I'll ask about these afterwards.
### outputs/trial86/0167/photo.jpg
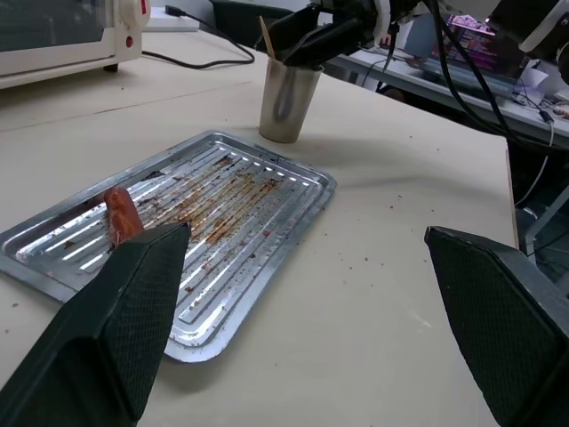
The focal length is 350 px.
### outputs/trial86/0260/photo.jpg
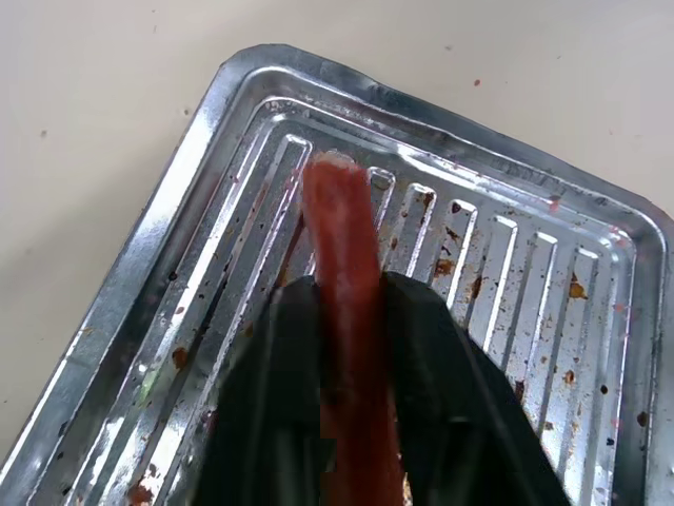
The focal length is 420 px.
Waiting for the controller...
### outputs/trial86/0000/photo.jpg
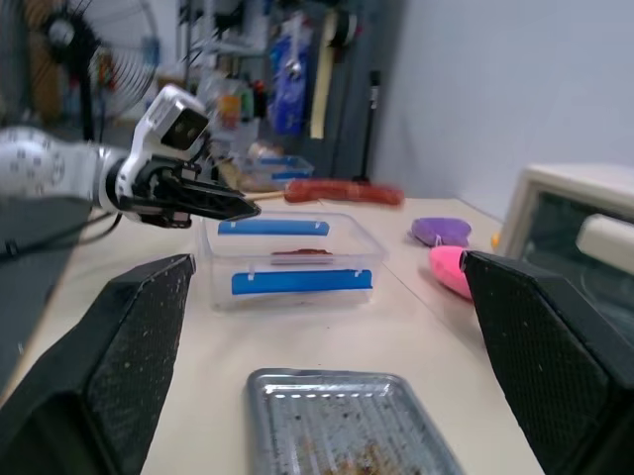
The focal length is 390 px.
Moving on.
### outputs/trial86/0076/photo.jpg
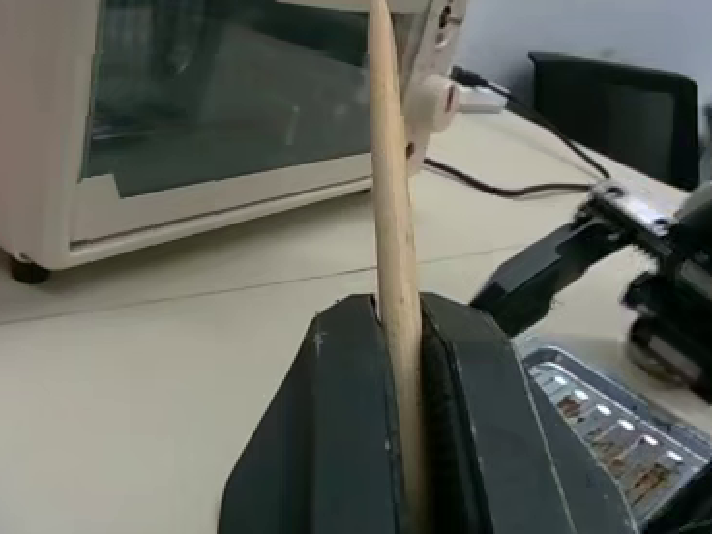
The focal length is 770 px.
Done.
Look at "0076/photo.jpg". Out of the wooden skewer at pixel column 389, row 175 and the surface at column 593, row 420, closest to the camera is the wooden skewer at pixel column 389, row 175.
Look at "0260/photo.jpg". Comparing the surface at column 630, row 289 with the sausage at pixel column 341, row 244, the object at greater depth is the surface at column 630, row 289.
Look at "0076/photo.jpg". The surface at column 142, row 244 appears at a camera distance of 0.373 m.
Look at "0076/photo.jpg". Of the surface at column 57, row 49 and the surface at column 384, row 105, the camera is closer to the surface at column 384, row 105.
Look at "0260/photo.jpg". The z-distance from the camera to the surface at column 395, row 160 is 0.130 m.
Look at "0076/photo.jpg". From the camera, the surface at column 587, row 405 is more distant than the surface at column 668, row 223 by 0.115 m.
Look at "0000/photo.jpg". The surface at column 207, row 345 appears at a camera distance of 0.350 m.
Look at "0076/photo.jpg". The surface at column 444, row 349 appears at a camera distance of 0.077 m.
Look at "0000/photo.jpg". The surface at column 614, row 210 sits 0.324 m from the camera.
